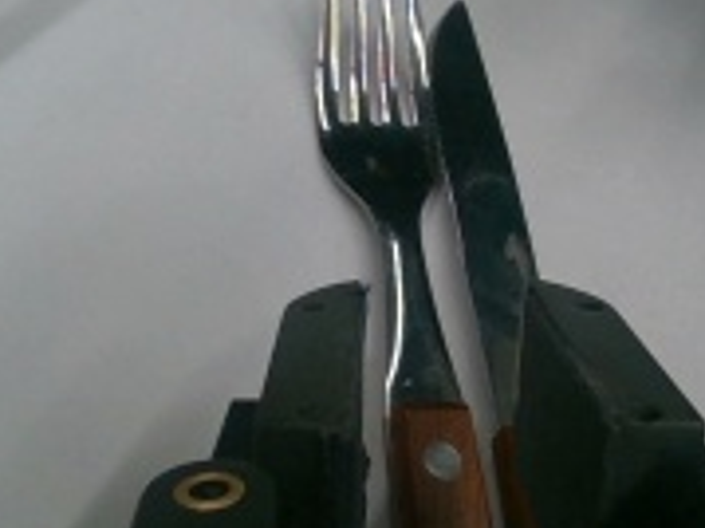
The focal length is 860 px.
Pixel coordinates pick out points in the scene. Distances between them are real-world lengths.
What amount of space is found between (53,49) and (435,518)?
12.2cm

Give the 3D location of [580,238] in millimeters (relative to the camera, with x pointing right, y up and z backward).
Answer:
(45, 5, -169)

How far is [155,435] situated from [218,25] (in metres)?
0.10

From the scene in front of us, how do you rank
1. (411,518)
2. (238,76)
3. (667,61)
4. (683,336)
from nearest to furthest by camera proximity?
(411,518), (683,336), (238,76), (667,61)

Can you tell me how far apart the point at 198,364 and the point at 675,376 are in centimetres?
8.4

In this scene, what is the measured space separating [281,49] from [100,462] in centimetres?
9.9

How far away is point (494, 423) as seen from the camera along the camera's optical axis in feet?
0.45

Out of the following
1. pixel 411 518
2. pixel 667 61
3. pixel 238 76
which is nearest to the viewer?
pixel 411 518

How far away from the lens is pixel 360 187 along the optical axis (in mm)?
162

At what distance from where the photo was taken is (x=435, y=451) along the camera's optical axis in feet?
0.41

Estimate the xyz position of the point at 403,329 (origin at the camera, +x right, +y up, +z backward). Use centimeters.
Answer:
(0.9, -1.1, -14.3)

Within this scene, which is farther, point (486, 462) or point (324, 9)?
point (324, 9)

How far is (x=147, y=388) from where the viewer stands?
0.14 meters

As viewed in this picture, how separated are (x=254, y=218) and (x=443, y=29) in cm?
6.7

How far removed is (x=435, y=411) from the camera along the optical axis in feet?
0.43

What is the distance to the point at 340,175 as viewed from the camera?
0.537ft

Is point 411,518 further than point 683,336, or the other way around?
point 683,336

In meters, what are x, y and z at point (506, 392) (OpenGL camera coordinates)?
(0.025, -0.021, -0.138)

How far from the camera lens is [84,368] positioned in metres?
0.14

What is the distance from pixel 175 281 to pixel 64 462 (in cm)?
3.6

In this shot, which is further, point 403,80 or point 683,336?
point 403,80

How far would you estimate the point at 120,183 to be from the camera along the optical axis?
159 millimetres

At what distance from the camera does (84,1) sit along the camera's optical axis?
18.6cm
